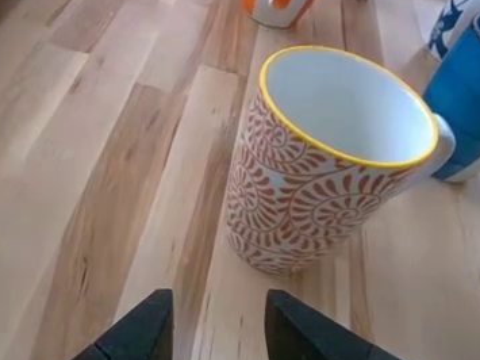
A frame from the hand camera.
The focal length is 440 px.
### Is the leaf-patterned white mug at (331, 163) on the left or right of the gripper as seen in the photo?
Going by the photo, right.

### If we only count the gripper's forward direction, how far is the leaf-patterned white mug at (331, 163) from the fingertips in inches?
3.3in ahead.

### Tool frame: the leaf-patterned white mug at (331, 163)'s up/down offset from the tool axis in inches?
0.8in up relative to the gripper axis.

